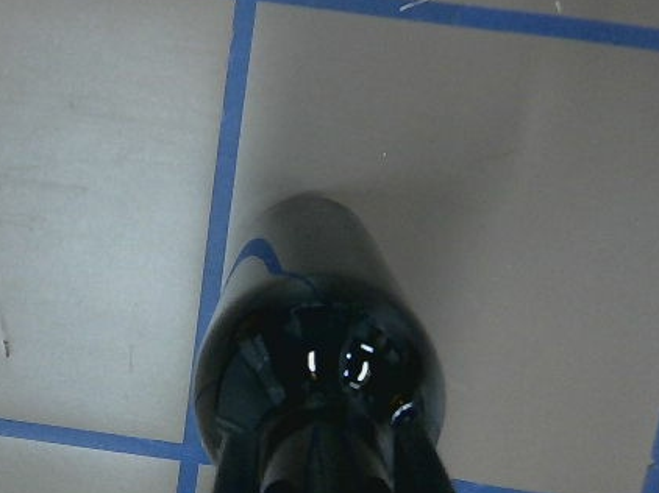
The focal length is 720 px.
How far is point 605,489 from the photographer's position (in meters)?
0.395

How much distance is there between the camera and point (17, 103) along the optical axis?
341 mm

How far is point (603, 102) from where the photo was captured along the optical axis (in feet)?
1.150

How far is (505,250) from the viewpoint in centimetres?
36.5

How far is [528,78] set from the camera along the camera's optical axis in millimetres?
347

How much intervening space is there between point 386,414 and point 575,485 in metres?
0.251

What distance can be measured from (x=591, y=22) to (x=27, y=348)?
0.322m

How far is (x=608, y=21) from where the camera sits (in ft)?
1.123

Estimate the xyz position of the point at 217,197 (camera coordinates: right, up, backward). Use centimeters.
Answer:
(-5.5, 2.4, -35.4)

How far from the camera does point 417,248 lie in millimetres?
363

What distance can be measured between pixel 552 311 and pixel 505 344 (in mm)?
28

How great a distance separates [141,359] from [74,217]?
0.267 feet

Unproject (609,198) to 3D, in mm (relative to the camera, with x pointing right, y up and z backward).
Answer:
(135, 23, -361)

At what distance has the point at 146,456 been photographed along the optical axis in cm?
38.3

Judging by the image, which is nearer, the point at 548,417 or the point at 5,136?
the point at 5,136

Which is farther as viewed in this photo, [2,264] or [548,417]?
[548,417]

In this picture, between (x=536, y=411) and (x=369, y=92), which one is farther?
(x=536, y=411)

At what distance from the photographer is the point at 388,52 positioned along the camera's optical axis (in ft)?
1.122

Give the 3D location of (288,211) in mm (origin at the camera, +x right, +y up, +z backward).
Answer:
(-19, 16, -337)

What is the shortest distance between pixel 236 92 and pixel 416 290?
0.133 meters

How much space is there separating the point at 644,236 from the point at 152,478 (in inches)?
11.03
